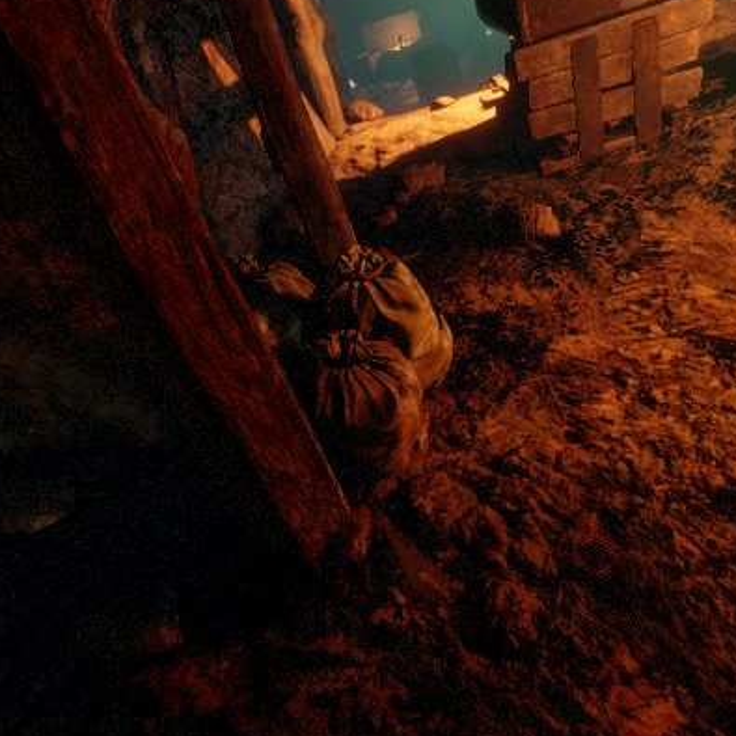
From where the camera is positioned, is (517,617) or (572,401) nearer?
(517,617)

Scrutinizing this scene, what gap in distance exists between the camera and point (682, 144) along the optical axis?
365cm

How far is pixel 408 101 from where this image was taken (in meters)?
17.0

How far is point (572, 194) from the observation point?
3.54 metres

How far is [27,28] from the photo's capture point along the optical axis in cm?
106

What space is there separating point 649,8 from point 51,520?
4258 millimetres

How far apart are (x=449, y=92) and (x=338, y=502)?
14642 mm

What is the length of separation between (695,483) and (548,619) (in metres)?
0.66

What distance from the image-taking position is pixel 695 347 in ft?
8.24

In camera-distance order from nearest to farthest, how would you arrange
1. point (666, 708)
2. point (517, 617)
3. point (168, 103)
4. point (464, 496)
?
point (666, 708)
point (517, 617)
point (464, 496)
point (168, 103)

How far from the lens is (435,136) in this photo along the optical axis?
5.04 metres

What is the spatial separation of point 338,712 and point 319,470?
676 mm

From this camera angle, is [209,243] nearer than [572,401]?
Yes

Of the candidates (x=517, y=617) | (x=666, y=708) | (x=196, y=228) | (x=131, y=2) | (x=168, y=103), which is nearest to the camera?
(x=196, y=228)

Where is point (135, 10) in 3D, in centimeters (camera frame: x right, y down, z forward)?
(-134, -207, 320)

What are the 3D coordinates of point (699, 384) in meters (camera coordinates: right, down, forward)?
(1.30, 0.05, 2.39)

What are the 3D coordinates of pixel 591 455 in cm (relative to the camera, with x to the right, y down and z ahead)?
(81, 30, 223)

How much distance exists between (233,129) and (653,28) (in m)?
2.89

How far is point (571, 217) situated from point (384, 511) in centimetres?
210

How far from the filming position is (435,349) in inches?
99.1

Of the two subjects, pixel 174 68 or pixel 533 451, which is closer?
pixel 533 451

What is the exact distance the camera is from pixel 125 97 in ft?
3.97

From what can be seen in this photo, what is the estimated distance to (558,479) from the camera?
2210 millimetres
